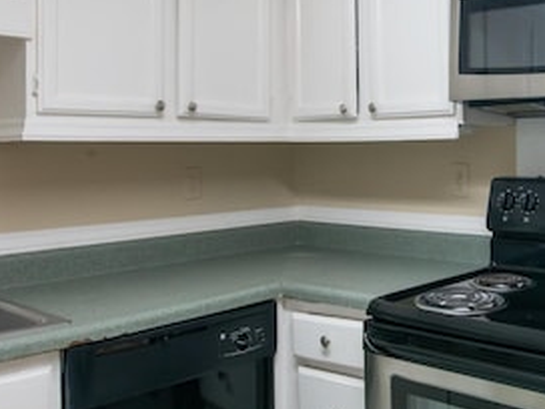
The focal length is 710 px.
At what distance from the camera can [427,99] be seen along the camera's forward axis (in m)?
2.18

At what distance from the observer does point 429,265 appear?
2.43 metres

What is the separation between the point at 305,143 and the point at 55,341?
157 cm

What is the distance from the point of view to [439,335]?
5.50 feet

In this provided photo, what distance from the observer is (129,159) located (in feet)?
8.48

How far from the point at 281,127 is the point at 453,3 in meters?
0.82

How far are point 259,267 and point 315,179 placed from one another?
650 mm

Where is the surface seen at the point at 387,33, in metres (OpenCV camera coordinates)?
(0.38, -0.56, 2.28)

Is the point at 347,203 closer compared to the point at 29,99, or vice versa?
the point at 29,99

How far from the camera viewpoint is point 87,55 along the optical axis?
213cm

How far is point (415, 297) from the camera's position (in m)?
1.89

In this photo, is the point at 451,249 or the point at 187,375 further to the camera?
the point at 451,249

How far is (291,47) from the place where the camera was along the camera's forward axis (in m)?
2.61

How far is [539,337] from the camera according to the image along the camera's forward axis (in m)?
1.48

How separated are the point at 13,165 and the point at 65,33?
482 mm

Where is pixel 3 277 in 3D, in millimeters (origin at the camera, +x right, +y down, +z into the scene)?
(-792, 213, 2272)

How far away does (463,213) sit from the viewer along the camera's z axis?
2430 mm

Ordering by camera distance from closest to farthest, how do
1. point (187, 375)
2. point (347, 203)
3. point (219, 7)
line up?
1. point (187, 375)
2. point (219, 7)
3. point (347, 203)

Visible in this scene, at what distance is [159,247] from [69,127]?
2.14ft

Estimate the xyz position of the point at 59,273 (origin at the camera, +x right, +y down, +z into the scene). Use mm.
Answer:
(-663, 214, 2383)

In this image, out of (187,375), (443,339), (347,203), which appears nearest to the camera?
(443,339)

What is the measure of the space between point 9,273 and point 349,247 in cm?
122

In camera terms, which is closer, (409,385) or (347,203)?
(409,385)
